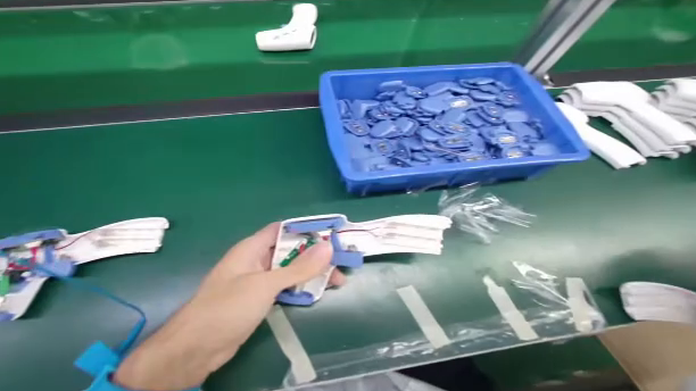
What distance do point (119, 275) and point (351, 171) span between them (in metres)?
0.24

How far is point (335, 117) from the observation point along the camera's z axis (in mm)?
348

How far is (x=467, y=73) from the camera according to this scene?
404 millimetres

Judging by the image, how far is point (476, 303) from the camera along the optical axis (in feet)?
1.15

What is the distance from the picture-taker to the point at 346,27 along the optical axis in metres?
0.74

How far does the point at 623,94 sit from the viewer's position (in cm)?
44.4

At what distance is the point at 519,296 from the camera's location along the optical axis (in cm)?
35.4

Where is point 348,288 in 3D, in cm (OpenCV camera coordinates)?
(0.0, 11.1, 35.5)

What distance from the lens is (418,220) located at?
0.31 m

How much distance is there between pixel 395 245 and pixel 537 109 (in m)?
0.26

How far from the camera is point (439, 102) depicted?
0.41 meters

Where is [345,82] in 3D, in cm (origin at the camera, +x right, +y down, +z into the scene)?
(-0.3, -17.8, 39.7)

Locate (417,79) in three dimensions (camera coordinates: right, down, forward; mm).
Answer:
(83, -184, 401)

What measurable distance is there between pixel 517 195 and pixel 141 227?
38.8 centimetres

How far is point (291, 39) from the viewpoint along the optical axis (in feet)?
1.55
